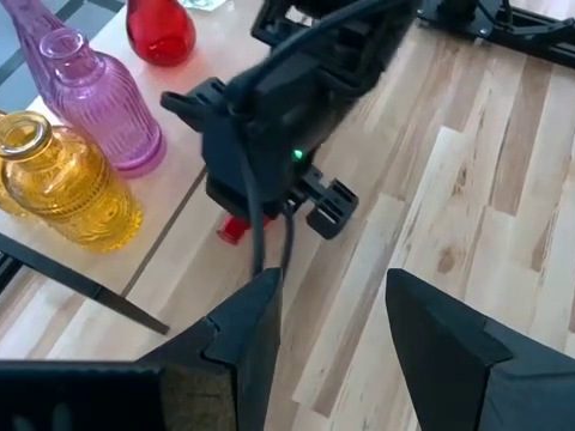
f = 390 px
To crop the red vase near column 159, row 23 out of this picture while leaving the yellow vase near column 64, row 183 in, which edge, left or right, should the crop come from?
right

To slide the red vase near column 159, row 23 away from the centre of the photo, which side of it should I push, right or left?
right

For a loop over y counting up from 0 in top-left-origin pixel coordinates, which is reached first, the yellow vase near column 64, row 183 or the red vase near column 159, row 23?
the red vase

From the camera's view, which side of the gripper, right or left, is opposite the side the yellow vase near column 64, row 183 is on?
right

